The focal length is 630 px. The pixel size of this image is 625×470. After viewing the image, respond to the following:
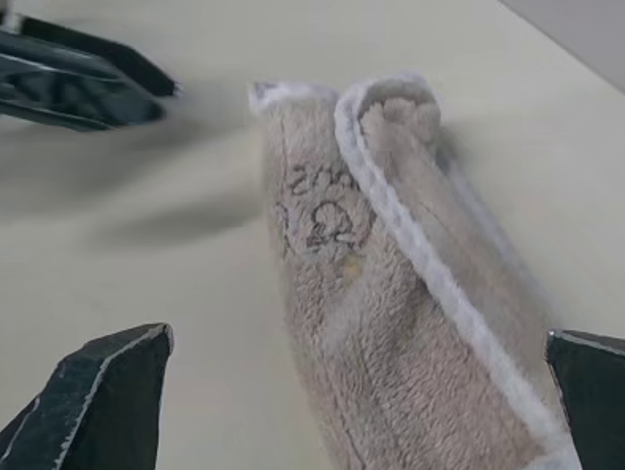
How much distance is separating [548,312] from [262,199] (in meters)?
0.121

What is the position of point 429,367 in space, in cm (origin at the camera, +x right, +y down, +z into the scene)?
(3.8, 4.3, 20.4)

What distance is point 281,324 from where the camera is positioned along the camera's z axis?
0.222 m

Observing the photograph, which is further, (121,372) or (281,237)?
(281,237)

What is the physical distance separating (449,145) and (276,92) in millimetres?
80

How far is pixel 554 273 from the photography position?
231 millimetres

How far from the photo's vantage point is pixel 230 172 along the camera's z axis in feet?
0.909

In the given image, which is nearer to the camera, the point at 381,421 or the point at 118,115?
the point at 381,421

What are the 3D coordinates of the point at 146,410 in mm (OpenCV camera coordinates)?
(-24, 25, 89)

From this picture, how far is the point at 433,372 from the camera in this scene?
0.666 ft

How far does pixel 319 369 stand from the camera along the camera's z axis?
0.209 meters

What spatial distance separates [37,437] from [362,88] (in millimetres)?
224

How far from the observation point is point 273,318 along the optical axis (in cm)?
22.5

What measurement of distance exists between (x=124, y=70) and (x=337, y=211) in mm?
98

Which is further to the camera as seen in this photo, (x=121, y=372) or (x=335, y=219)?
(x=335, y=219)

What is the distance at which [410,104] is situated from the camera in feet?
0.912

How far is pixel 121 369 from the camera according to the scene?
0.258 ft
